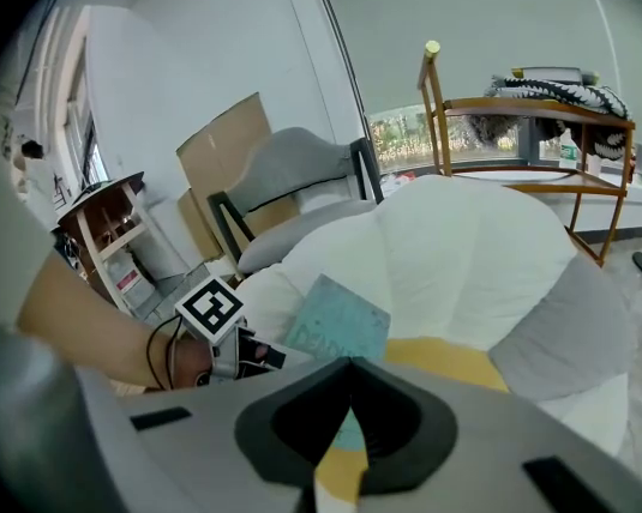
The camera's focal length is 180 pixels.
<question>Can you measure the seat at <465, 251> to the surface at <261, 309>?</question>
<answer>44.7cm</answer>
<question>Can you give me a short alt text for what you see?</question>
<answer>A gripper reaches toward a teal book-like object on a white, grey and yellow cushion, with a person's arm beside it and chairs behind.</answer>
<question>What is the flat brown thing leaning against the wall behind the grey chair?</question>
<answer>A piece of cardboard</answer>
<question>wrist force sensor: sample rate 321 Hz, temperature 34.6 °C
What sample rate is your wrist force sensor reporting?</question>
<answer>321 Hz</answer>
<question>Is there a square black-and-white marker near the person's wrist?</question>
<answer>Yes, there is.</answer>
